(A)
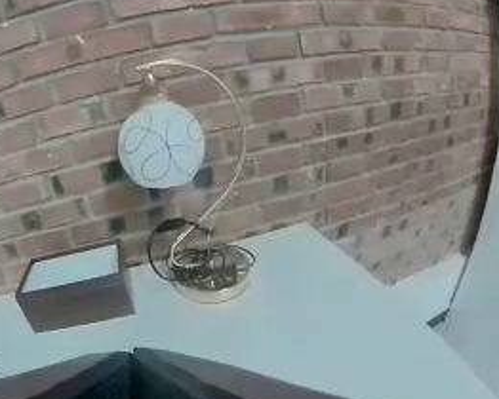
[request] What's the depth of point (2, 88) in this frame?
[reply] It's roughly 35.7 centimetres from the lens.
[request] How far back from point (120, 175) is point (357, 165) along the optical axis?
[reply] I'd say 25.0 centimetres.
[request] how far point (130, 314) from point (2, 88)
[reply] My estimate is 47.9 centimetres.
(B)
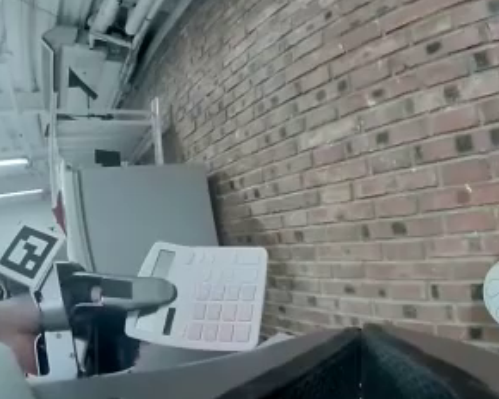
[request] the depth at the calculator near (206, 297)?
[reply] Maybe 29.4 centimetres.
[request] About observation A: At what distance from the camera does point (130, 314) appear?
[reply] Roughly 46.5 centimetres from the viewpoint.
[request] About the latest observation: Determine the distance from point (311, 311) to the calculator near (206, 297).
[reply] Roughly 70.0 centimetres in a straight line.
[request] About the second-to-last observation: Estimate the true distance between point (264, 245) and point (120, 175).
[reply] Roughly 34.9 centimetres.
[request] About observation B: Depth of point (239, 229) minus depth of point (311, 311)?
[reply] by 28.9 centimetres
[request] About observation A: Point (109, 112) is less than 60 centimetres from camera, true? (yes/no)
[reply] Yes
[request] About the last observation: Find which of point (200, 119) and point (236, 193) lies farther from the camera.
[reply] My answer is point (200, 119).
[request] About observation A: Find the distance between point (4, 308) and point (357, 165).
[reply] It comes to 90.5 centimetres.
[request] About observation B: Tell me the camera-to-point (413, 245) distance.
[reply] 53.9 centimetres from the camera.
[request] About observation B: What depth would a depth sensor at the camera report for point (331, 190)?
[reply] That's 73.3 centimetres.
